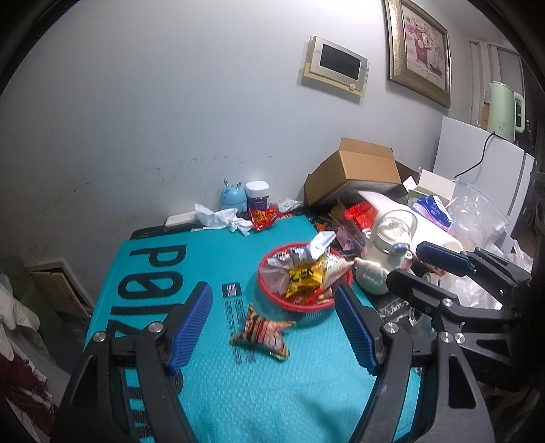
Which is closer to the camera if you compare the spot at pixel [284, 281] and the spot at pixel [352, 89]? spot at pixel [284, 281]
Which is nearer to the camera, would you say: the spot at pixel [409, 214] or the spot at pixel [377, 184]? spot at pixel [409, 214]
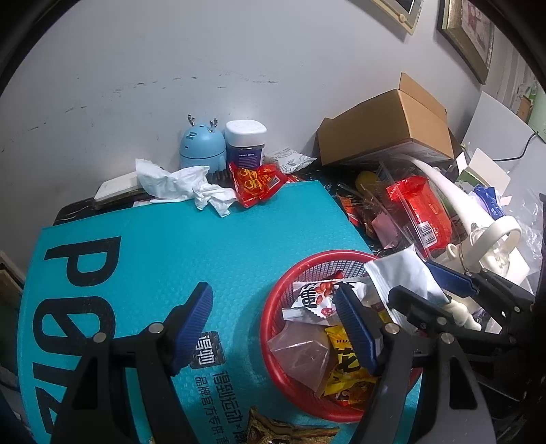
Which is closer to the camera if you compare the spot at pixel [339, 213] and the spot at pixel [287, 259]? spot at pixel [287, 259]
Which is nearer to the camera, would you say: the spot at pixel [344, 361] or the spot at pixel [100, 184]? spot at pixel [344, 361]
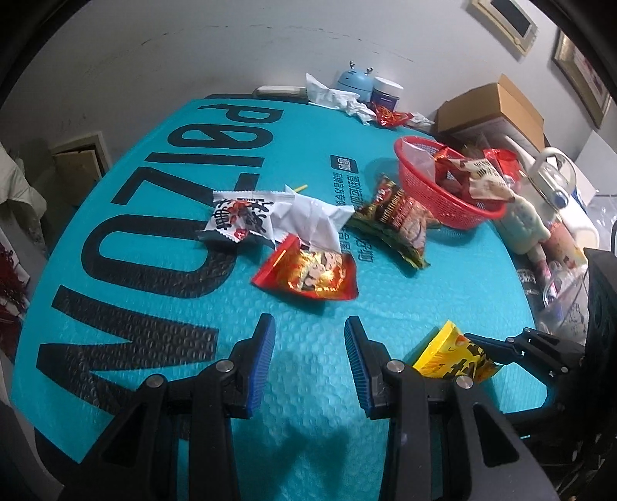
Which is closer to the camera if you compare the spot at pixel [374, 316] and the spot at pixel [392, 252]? spot at pixel [374, 316]
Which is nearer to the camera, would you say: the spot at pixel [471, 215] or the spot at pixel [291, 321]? spot at pixel [291, 321]
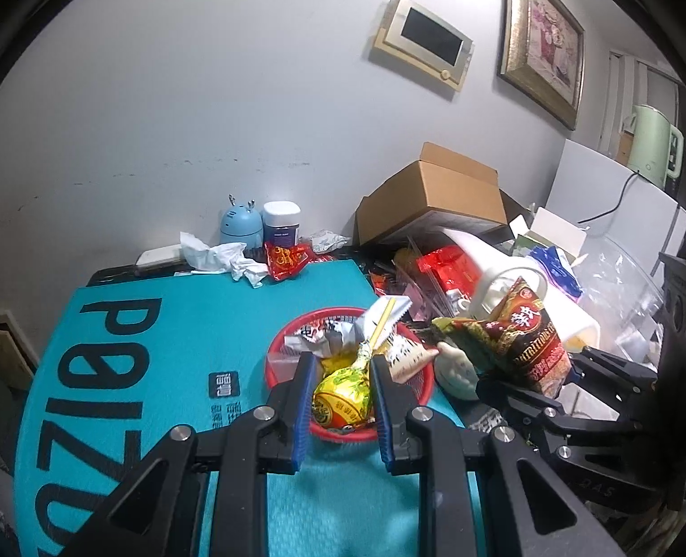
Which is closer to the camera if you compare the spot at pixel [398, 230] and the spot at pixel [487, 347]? spot at pixel [487, 347]
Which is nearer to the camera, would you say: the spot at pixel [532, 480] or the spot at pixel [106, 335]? spot at pixel [532, 480]
